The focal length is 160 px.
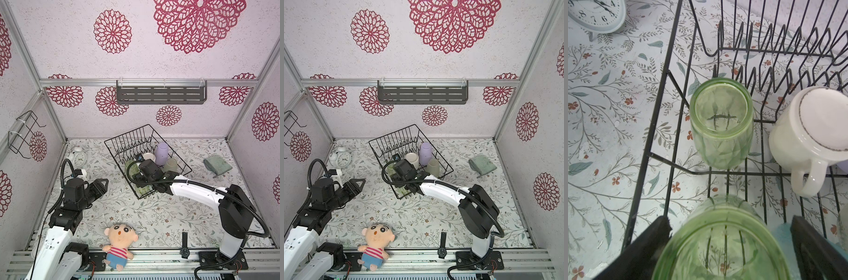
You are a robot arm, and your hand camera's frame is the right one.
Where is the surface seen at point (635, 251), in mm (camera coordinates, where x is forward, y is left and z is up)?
(72, 29, -44)

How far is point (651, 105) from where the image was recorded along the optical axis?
0.294 m

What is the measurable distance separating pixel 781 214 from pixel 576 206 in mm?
286

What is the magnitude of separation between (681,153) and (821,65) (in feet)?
1.092

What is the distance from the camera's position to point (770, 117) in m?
0.267

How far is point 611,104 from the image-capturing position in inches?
11.78

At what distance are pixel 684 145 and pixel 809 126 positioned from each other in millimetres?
185

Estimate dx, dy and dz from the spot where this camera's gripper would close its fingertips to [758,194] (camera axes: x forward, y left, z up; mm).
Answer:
(132, -62, -28)

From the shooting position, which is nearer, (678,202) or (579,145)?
(678,202)

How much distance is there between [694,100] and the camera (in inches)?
6.16

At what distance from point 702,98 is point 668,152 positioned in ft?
0.432

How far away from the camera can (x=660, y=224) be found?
9.0 cm

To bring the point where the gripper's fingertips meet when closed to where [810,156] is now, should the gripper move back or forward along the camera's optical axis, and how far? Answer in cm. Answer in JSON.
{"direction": "forward", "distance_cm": 4.7}

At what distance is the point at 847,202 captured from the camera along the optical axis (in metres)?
0.212

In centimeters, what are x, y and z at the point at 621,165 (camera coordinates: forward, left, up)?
(26.0, 12.7, -3.6)

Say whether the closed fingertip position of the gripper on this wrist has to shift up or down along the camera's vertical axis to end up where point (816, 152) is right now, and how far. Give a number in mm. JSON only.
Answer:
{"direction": "up", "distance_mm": 37}

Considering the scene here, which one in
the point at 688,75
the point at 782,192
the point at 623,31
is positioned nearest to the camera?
the point at 782,192

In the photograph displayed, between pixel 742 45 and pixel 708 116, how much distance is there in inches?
10.20

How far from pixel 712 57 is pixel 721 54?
0.82 inches

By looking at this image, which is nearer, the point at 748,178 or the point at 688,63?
the point at 748,178

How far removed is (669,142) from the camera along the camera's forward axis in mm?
268

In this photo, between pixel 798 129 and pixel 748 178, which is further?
pixel 748 178

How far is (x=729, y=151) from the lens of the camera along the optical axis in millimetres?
167

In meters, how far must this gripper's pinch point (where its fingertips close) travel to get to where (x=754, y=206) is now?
0.146

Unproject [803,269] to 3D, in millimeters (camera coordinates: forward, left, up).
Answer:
(76, -50, -63)

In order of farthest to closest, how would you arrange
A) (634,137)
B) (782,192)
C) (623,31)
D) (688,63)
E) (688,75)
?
(623,31) > (688,63) > (688,75) > (634,137) > (782,192)

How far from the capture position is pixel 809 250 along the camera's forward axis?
2.74 inches
